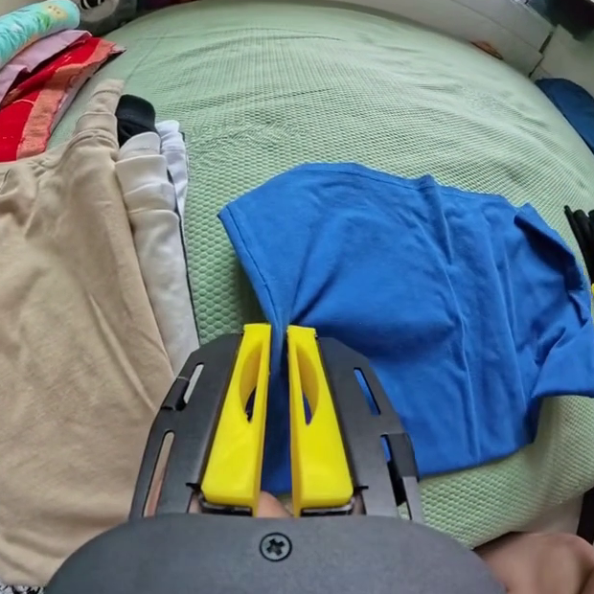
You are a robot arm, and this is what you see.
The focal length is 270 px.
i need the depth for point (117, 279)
126 millimeters
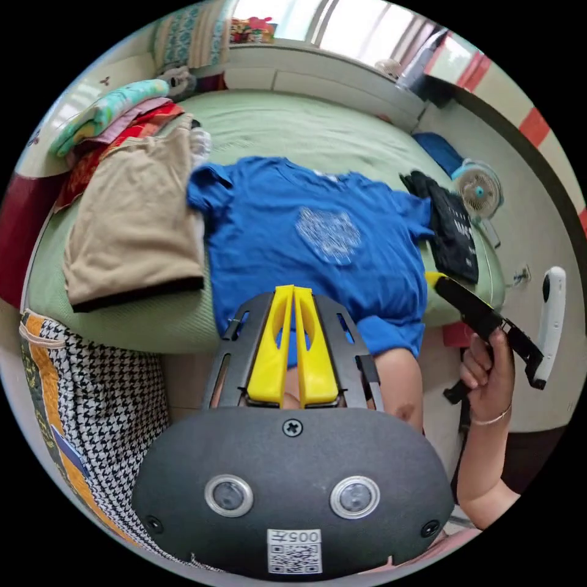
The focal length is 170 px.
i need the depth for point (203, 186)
219 millimeters
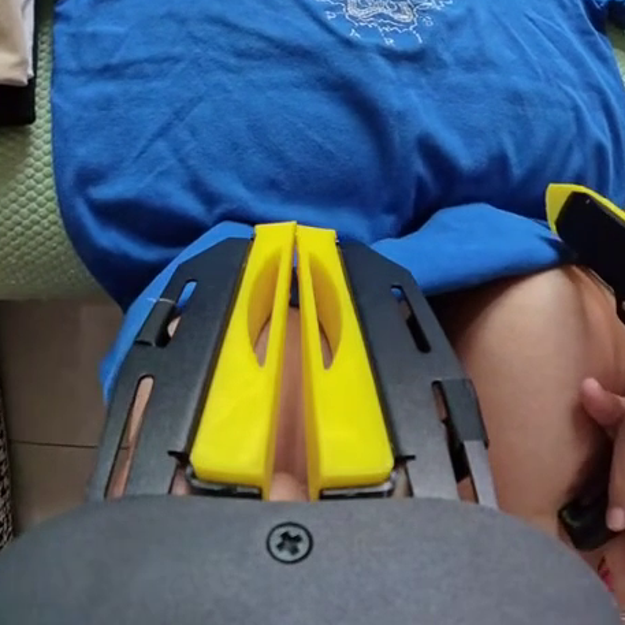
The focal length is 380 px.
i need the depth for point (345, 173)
210 millimeters
